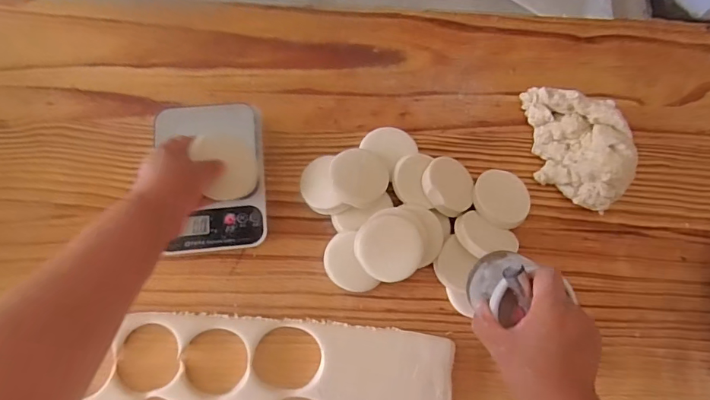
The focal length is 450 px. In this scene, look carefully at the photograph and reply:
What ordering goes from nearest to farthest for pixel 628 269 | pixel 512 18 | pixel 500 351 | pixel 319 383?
pixel 500 351, pixel 319 383, pixel 628 269, pixel 512 18

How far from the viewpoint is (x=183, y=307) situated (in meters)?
0.540

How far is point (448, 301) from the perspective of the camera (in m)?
0.547

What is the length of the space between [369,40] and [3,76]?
1.652 ft

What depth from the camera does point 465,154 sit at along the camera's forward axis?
59.3 cm

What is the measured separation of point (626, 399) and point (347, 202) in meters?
0.398

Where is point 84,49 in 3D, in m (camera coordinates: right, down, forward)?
(-0.368, -0.205, 0.616)

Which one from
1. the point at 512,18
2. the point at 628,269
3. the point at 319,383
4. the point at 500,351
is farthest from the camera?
the point at 512,18

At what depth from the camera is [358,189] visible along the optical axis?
53.9 cm

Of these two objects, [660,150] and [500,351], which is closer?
[500,351]

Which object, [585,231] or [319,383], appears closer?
[319,383]

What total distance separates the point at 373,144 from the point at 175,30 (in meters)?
0.316

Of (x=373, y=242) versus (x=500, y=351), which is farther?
(x=373, y=242)

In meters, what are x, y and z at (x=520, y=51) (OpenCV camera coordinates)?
(0.229, -0.206, 0.626)

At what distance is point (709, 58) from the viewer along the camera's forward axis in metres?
0.611

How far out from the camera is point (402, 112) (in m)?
0.604

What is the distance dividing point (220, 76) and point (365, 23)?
0.697 feet

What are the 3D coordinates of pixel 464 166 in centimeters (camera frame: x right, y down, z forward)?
(14.1, -4.4, 58.4)

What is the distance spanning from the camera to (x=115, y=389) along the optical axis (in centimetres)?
52.1

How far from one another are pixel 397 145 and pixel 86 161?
0.413 meters

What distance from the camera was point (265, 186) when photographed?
0.564m

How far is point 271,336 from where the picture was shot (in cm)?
52.7

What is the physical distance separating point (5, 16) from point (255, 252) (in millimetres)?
470
